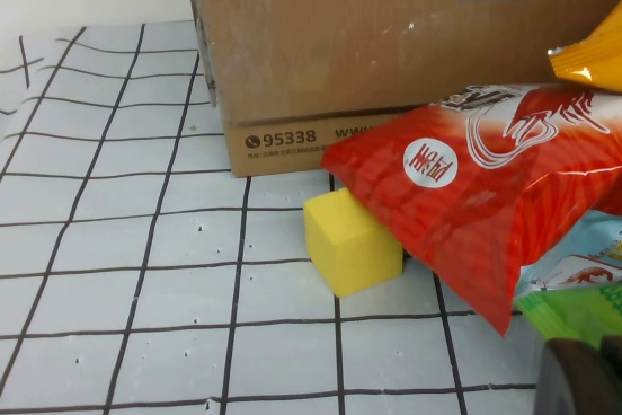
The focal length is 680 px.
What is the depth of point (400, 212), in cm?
26.9
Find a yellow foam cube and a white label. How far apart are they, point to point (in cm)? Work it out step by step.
Yellow foam cube: at (355, 254), depth ≈ 29.3 cm
White label: at (431, 160), depth ≈ 27.2 cm
Gap across the image ≈ 4.8 cm
Depth gap = 29.3 - 27.2 = 2.1 cm
Straight-line distance = √(gap across the image² + depth gap²) = √(4.8² + 2.1²) = 5.2 cm
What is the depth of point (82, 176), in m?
0.394
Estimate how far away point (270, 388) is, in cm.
27.1
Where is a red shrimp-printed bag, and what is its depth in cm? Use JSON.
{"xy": [480, 177], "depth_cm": 24.6}
